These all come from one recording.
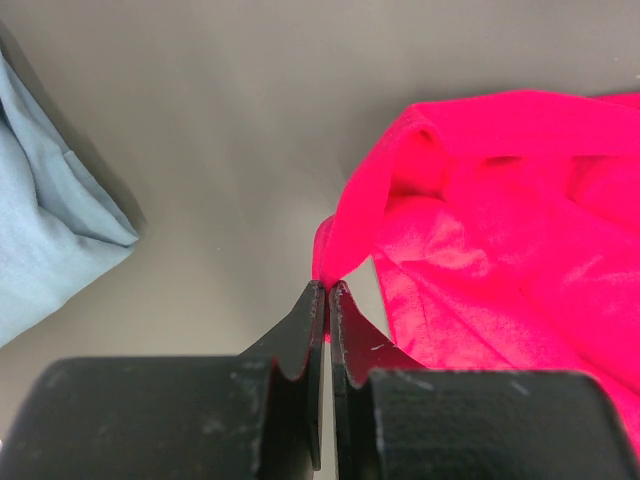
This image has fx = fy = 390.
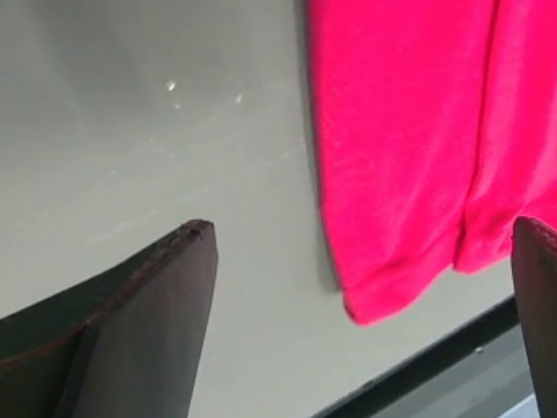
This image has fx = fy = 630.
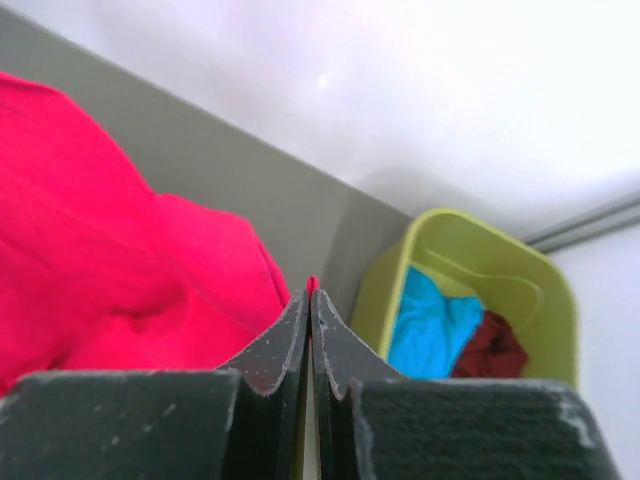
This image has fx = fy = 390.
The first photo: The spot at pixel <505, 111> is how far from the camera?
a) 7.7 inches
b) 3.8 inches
a
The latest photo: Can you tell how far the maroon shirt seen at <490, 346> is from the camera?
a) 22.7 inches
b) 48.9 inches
a
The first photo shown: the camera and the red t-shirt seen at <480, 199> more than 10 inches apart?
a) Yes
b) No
b
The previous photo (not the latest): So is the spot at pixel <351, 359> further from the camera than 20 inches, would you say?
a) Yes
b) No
b
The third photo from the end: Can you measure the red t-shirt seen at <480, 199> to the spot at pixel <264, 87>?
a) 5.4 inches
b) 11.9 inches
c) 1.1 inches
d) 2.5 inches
a
